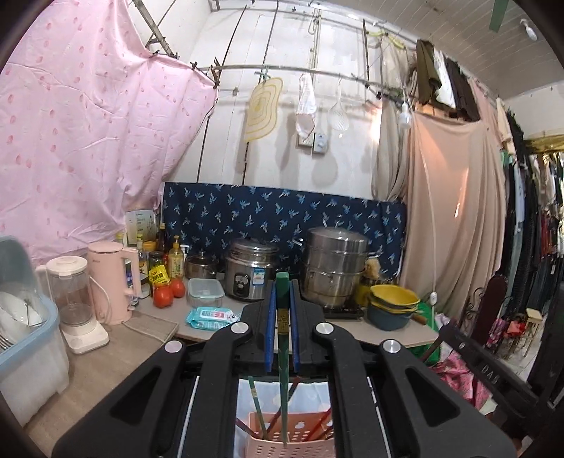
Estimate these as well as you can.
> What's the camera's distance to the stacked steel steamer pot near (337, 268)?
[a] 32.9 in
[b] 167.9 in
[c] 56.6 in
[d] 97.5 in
[a]
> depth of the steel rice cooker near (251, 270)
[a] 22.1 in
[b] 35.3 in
[b]
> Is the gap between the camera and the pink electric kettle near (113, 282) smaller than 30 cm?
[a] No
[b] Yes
[a]
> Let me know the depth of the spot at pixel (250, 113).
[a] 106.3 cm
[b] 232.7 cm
[a]
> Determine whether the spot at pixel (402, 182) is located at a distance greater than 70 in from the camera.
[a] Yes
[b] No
[b]
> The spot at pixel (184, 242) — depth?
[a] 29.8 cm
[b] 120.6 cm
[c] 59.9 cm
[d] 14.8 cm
[b]
